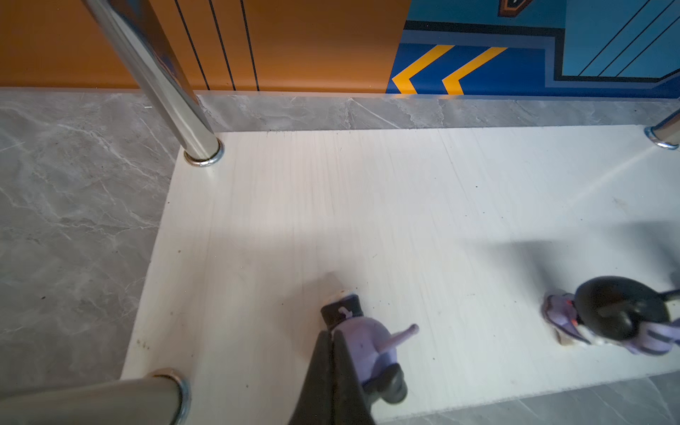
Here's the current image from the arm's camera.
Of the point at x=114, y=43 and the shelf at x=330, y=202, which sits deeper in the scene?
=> As for the point at x=114, y=43 and the shelf at x=330, y=202, the farther away is the shelf at x=330, y=202.
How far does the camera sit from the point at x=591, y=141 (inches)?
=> The range from the camera to the point at x=591, y=141 is 9.5 inches.
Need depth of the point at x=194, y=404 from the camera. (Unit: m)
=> The range from the camera to the point at x=194, y=404 is 0.122 metres.
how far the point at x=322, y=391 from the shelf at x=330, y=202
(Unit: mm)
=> The real-world distance between the point at x=322, y=391 and the shelf at x=330, y=202 is approximately 131 millimetres.
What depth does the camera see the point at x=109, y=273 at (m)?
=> The estimated depth of the point at x=109, y=273 from the camera is 0.209 metres.
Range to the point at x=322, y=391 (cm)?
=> The point at x=322, y=391 is at a depth of 6.4 centimetres.
